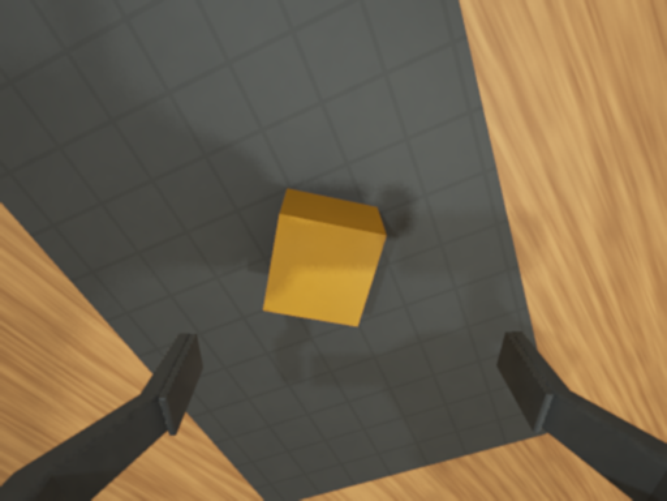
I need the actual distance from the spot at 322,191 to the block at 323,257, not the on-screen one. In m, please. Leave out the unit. 0.043
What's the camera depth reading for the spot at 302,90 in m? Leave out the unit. 0.181
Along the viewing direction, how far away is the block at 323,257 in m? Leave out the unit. 0.180
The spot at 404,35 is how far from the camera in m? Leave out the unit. 0.171
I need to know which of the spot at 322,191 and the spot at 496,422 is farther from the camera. spot at 496,422
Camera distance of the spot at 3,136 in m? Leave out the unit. 0.188
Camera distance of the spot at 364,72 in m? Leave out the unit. 0.177
